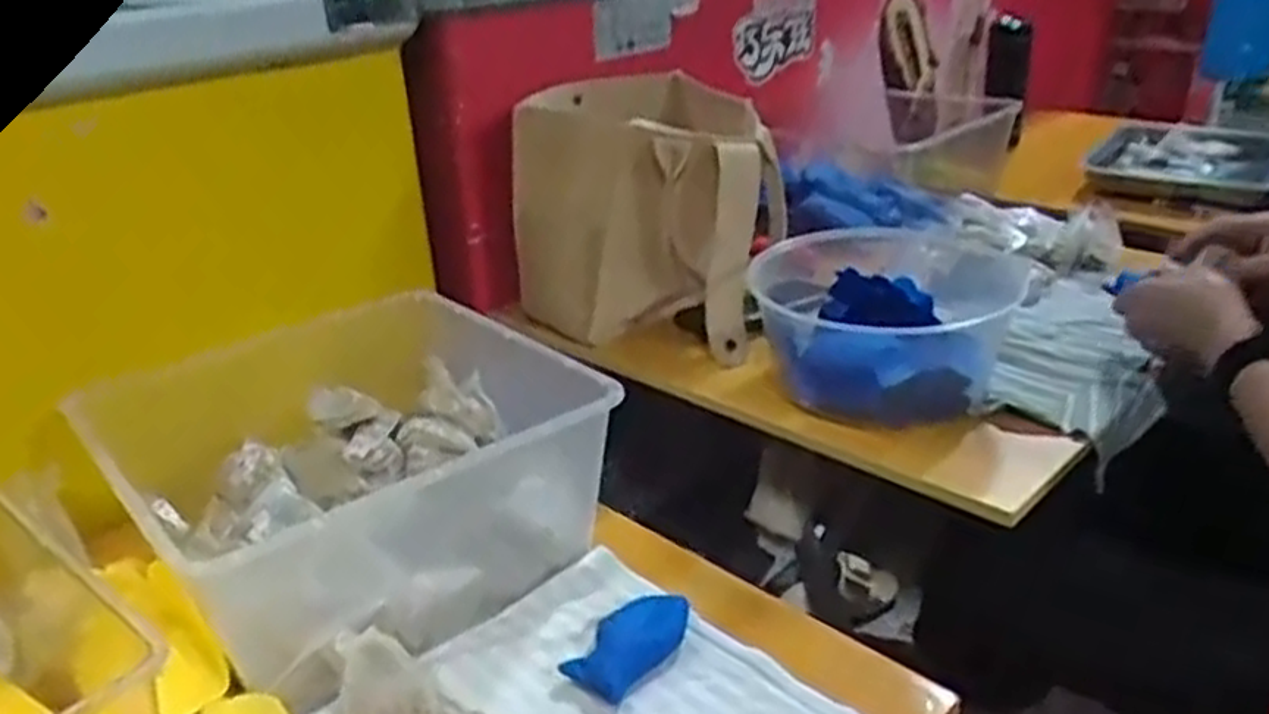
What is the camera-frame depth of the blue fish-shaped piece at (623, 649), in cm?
63.0
